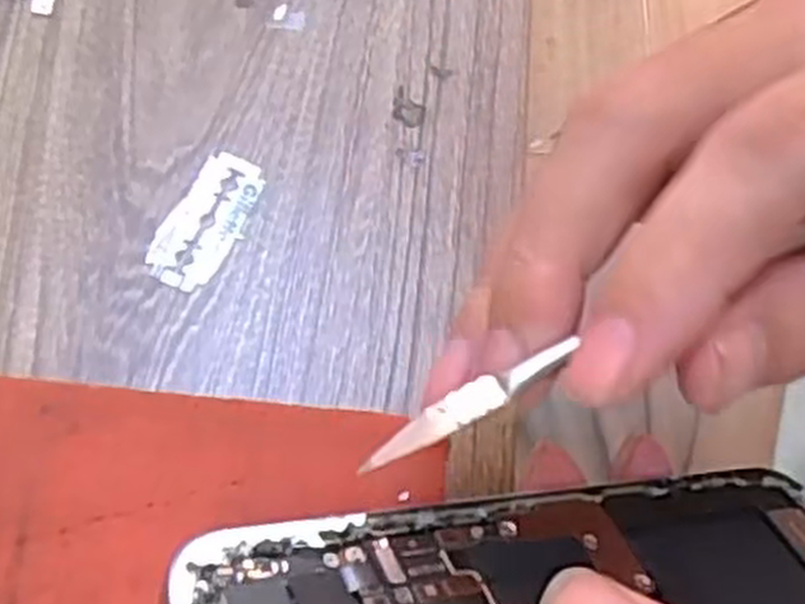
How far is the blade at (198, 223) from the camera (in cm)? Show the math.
Opposite edges: (248, 161), (163, 284)
Actual span ≈ 4.2 cm
Span in the image = √((248 - 163)² + (284 - 161)²) = 150 px
Focal length ≈ 970 px
Depth = focal length × actual span / span in the image = 970 × 4.2 / 150 = 27.2 cm
